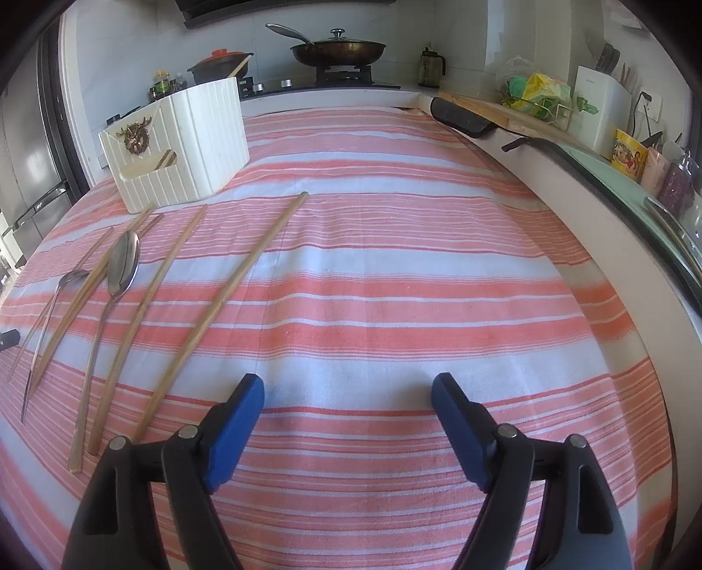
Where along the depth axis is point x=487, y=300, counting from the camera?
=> roughly 14.8 centimetres
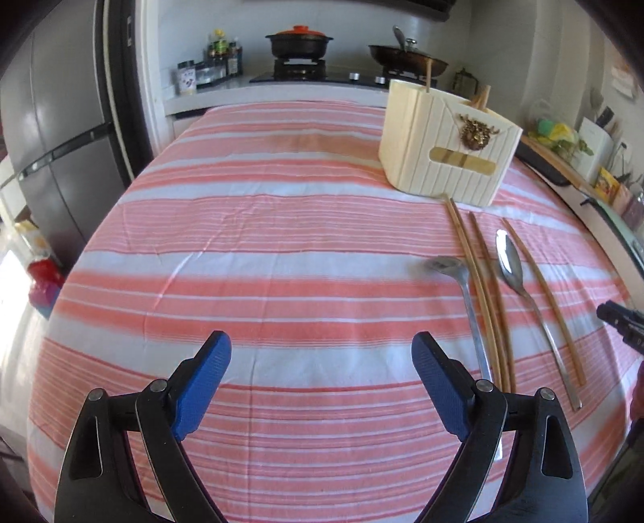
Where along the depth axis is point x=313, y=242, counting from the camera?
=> roughly 20.8 centimetres
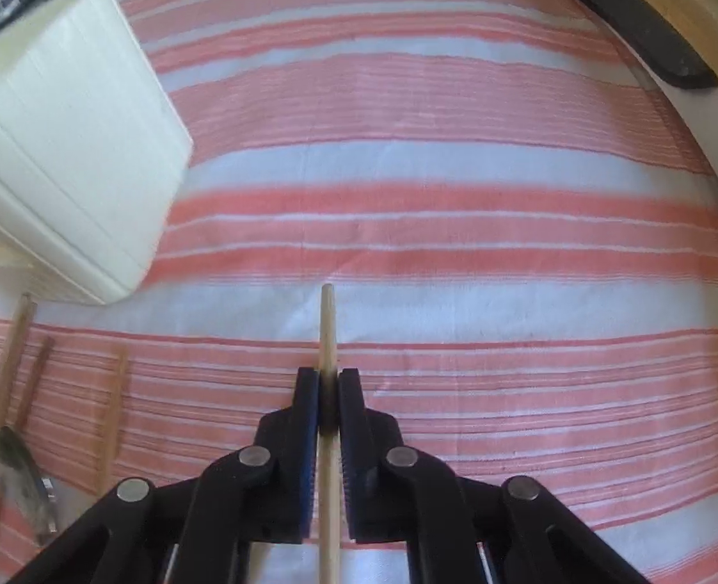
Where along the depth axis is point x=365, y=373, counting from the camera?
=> roughly 14.5 centimetres
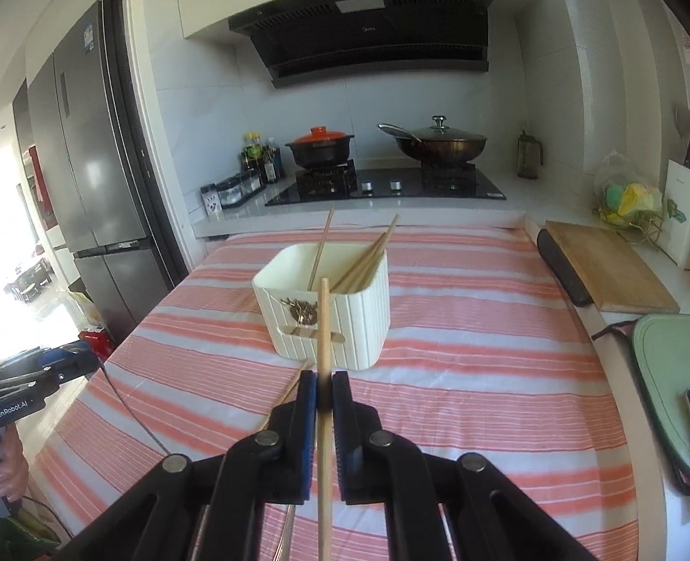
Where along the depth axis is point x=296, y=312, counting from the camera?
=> roughly 36.5 centimetres
